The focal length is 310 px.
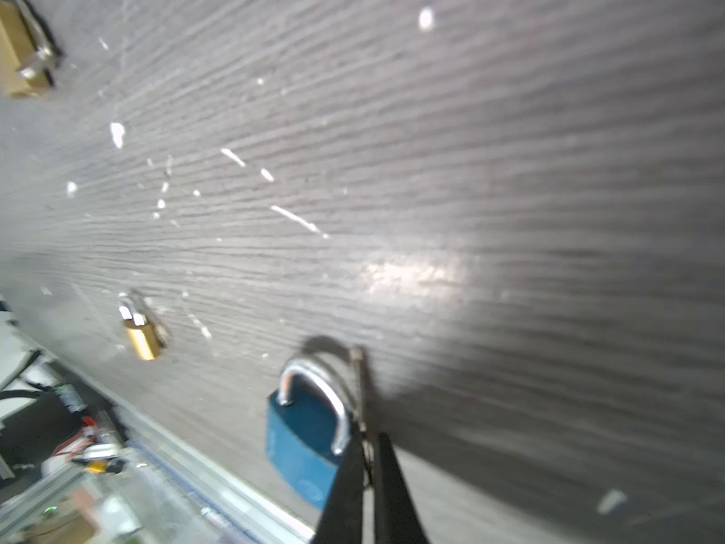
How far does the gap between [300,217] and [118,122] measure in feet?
0.287

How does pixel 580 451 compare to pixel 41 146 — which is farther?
pixel 41 146

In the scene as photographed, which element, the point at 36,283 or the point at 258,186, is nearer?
the point at 258,186

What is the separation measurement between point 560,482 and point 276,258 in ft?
0.308

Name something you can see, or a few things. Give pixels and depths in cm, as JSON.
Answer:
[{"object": "blue padlock", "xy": [304, 438], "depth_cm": 10.3}, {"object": "thin key", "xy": [360, 376], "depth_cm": 9.5}]

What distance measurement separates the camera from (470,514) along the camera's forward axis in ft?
0.305

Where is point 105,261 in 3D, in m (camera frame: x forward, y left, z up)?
(0.178, 0.147, 0.006)

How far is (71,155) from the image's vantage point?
14.8 cm

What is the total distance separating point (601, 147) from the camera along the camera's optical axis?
4.5cm

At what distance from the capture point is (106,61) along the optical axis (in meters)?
0.104

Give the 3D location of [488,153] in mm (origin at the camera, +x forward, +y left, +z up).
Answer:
(54, -22, 20)

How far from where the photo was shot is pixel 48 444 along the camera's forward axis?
1.100 feet

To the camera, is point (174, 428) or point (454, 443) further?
point (174, 428)

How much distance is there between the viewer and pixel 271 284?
103 millimetres

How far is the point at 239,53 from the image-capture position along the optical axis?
74 millimetres

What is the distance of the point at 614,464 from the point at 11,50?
0.744 ft

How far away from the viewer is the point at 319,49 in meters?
0.063

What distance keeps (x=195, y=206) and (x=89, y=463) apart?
16.18 inches
